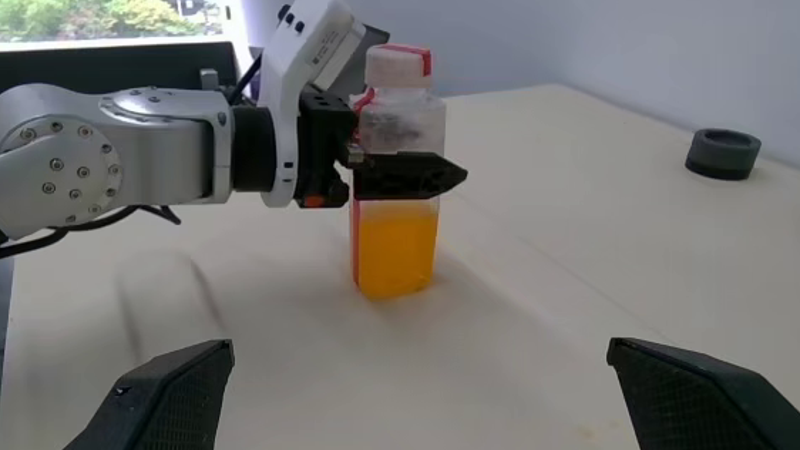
- the cap near 396,66 max extent: 1.5 inches
- required jaw opening for the cap near 396,66: 1.0 inches
